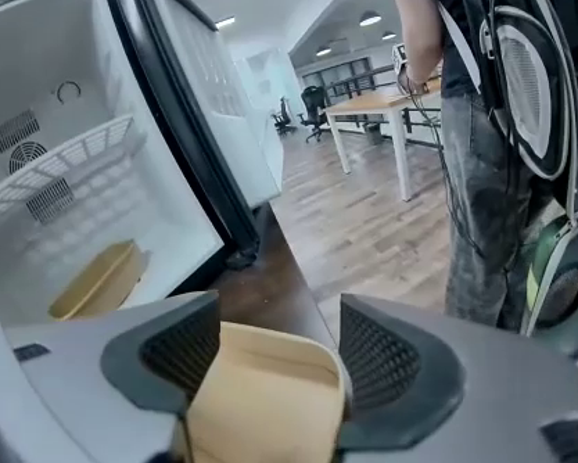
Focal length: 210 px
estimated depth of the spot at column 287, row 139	165.5 inches.
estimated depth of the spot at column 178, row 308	2.9 inches.
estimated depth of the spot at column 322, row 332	8.1 inches.
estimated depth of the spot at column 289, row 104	158.5 inches.
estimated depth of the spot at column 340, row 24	111.0 inches.
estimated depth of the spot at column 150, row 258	12.8 inches.
